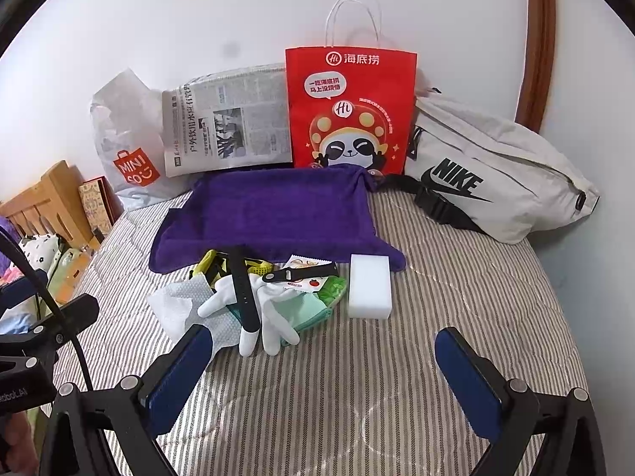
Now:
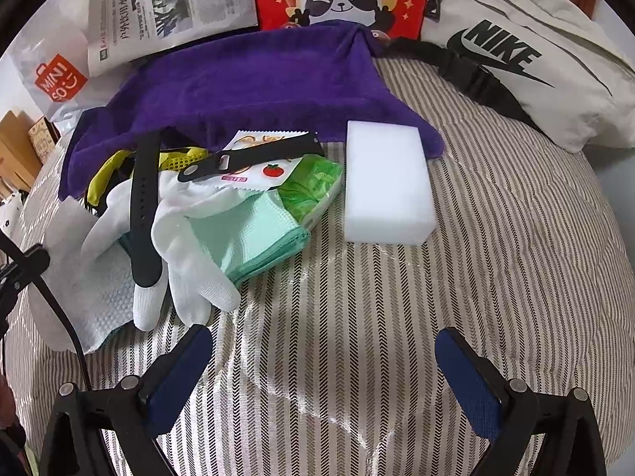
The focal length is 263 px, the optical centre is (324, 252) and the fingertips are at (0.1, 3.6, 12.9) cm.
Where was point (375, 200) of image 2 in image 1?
[363, 296]
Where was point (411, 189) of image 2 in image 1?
[381, 288]
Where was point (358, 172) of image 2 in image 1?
[355, 283]
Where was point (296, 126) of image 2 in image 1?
[323, 254]
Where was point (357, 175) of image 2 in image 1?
[355, 284]
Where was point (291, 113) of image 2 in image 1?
[320, 247]
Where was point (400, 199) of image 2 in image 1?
[375, 295]
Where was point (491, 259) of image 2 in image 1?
[429, 326]
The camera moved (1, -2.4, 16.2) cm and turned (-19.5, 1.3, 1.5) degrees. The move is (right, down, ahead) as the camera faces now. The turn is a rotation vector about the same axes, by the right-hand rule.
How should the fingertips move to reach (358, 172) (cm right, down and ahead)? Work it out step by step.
Match in image 1: (355, 283)
Lens distortion: too large to triangulate
Depth by eye ≈ 14.4 cm
Right of the camera ≈ 1.9 cm
Down from the camera ≈ -4.6 cm
From the fingertips = (right, down, depth) - fingertips = (1.9, -4.6, 14.4) - (0.1, 3.6, 12.9) = (1.8, -8.2, 1.5) cm
Is that point where the fingertips would close? no
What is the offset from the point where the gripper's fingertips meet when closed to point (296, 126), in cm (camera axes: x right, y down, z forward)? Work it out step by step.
Match in image 1: (323, 254)
Lens distortion: too large to triangulate
Depth by eye ≈ 18.1 cm
Right of the camera ≈ -2.1 cm
Down from the camera ≈ -9.5 cm
From the fingertips = (right, down, depth) - fingertips = (-2.1, -9.5, 18.1) - (0.1, 3.6, 12.9) = (-2.2, -13.1, 5.2) cm
Is that point where the fingertips would close? no
